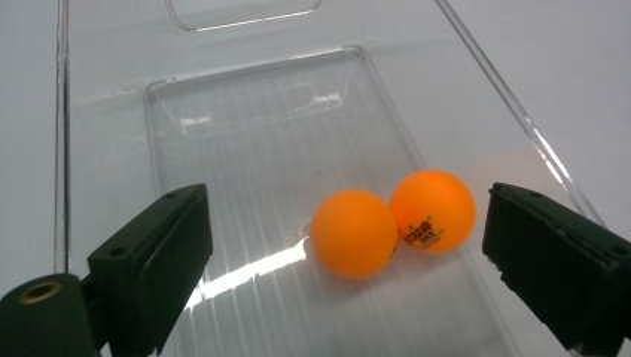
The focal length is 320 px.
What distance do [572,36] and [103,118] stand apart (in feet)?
1.141

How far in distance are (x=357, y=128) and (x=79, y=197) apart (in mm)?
166

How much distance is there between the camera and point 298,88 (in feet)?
0.711

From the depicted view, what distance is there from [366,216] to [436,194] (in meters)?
0.034

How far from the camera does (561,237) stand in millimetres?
69

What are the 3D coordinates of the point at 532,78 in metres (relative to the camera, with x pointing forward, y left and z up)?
(0.234, -0.158, 0.073)

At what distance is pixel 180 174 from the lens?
18.7cm

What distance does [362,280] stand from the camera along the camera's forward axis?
6.65 inches

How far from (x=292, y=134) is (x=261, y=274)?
86mm

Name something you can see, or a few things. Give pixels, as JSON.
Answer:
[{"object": "clear tray", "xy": [223, 127]}]

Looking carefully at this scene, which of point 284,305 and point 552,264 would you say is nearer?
point 552,264

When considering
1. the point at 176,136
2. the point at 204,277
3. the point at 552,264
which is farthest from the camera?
the point at 176,136

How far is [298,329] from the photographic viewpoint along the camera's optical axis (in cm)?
15.8

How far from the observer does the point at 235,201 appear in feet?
0.599

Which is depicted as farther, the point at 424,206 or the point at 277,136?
the point at 277,136

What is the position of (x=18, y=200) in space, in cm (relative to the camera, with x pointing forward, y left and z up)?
(17.6, 16.3, -1.2)

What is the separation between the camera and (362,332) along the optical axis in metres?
0.159

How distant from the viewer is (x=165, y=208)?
80 millimetres
